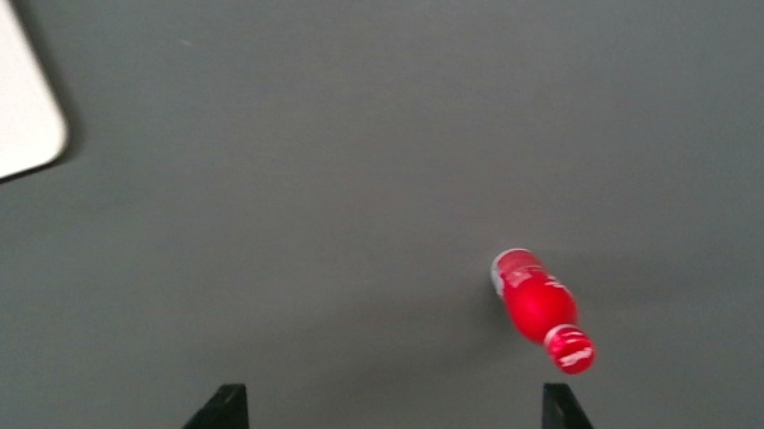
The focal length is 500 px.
Q: How far are the pincers' tips from the bottle?
[1] 10 in [2] 15 in [3] 22 in
A: 1
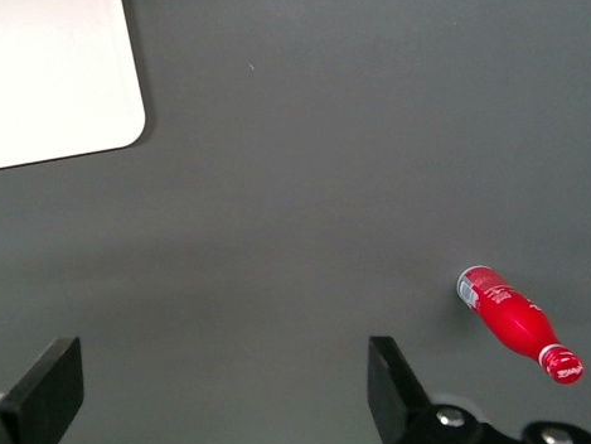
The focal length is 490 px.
Q: How far are the pincers' tips from the bottle?
[1] 34 in [2] 17 in [3] 8 in
A: 2
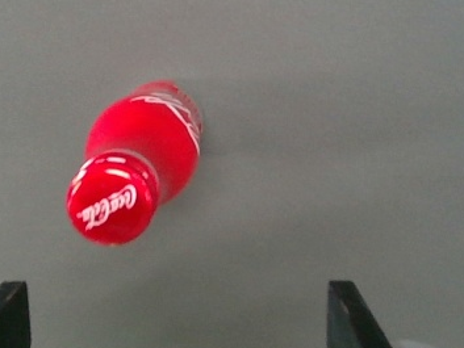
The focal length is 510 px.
Q: How far are the pincers' tips from the bottle?
[1] 1 in [2] 2 in
A: 2
